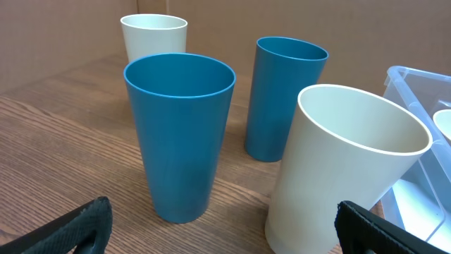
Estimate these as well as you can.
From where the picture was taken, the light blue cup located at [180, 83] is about 23.6 centimetres away.
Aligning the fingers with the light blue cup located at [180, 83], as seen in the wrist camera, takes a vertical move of 0.9 centimetres up.
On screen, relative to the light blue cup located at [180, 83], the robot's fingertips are lower.
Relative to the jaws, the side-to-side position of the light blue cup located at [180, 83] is 4.7 centimetres to the left.
